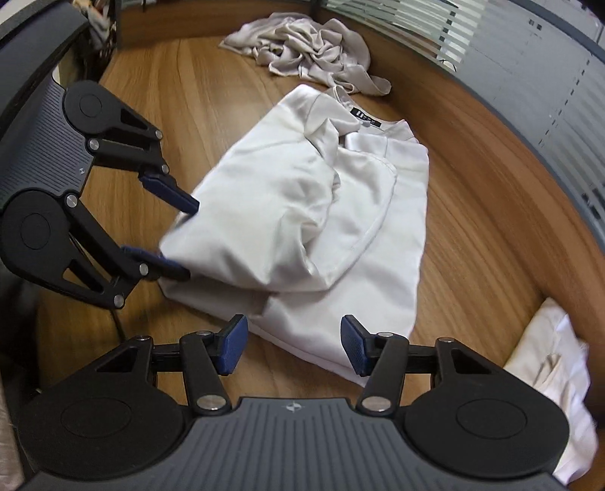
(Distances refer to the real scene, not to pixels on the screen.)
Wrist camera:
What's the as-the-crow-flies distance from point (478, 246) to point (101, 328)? 0.463 m.
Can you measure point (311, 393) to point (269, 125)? 0.332 m.
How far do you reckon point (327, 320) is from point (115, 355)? 0.171 m.
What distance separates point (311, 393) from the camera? 0.212 m.
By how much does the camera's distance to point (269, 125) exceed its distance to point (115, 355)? 0.290 m.
